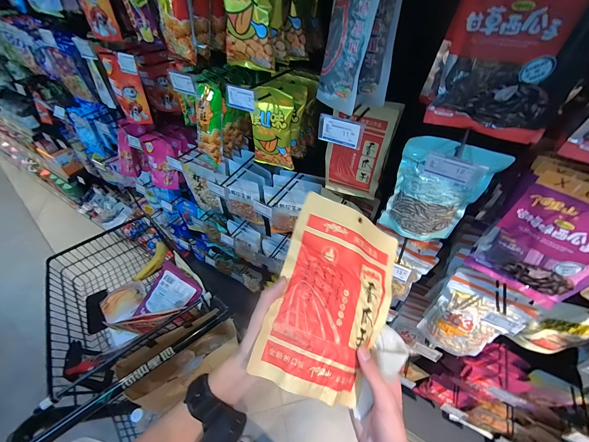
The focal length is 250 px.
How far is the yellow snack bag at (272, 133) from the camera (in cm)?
64.2
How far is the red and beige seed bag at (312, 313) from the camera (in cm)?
36.4
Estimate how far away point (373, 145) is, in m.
0.616
